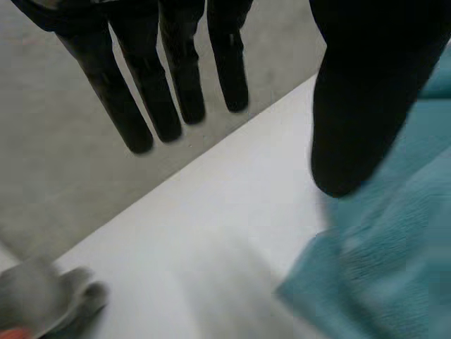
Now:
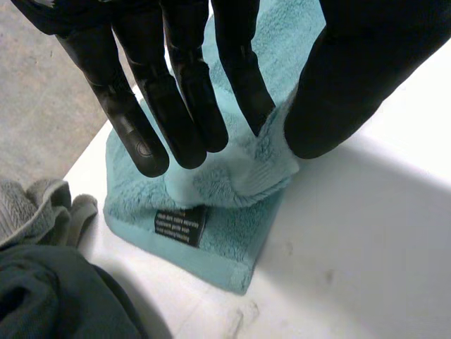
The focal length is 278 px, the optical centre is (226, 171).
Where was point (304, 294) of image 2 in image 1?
out of view
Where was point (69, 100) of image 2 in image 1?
[108, 182]
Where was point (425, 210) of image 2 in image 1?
out of view
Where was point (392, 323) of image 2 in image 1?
out of view
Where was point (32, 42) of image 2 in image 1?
[99, 135]
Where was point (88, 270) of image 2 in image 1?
out of view
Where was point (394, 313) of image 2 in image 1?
out of view
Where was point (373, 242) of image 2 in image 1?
out of view
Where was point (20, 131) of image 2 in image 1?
[60, 197]
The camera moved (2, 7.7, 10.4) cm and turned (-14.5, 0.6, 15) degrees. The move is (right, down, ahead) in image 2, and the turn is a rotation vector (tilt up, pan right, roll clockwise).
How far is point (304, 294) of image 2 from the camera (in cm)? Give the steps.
Same point in image 1: out of view, so can't triangulate
Depth ≈ 12.2 cm
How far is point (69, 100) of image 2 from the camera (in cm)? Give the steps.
Same point in image 1: (108, 182)
Lens distortion: small
With the camera's turn undone = (108, 182) rotated by (14.5, -0.6, -15) degrees = (101, 143)
Parallax in y = 143 − 100 = 43 px
Pixels from centre = 143 − 171 = -28 px
Depth = (focal length × move down − pixels from centre × move ahead) / parallax = (278 × 7.7 − (-28) × 10.4) / 43 = (2140.6 − (-291.2)) / 43 = 2431.8 / 43 = 56.6 cm
